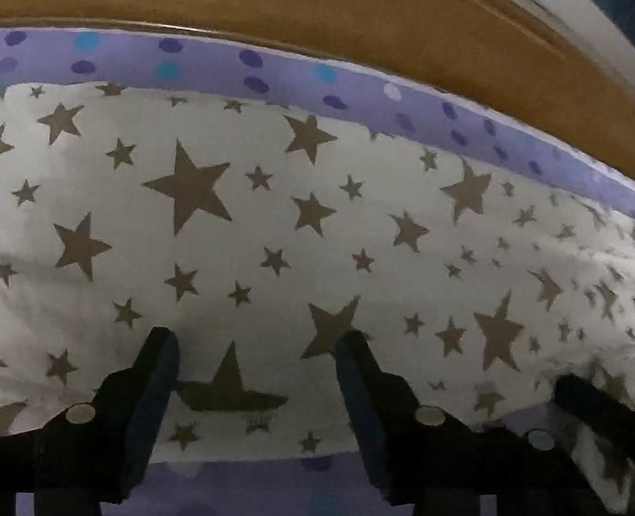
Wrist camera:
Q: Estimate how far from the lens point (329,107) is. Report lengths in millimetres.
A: 209 mm
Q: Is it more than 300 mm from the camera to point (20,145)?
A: no
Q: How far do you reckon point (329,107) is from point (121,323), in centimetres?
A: 15.7 cm
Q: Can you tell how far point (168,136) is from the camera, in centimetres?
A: 15.2 cm
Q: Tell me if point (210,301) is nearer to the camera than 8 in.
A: yes
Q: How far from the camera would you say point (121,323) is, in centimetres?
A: 12.2 cm
